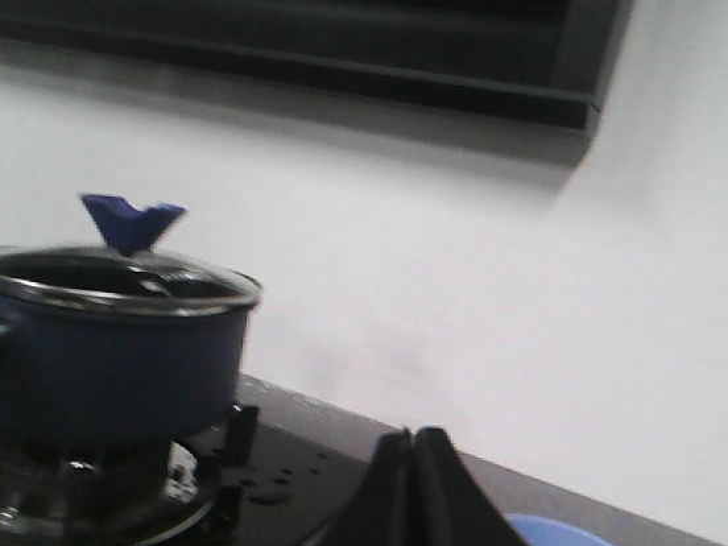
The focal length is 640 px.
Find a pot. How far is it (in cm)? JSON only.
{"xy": [116, 339], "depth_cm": 34.3}
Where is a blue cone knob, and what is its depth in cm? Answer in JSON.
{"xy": [131, 230], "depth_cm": 39.1}
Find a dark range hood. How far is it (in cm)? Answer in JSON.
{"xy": [526, 60], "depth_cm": 51.1}
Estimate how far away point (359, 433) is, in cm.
60.5
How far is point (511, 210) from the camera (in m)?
0.574
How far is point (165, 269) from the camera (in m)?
0.392
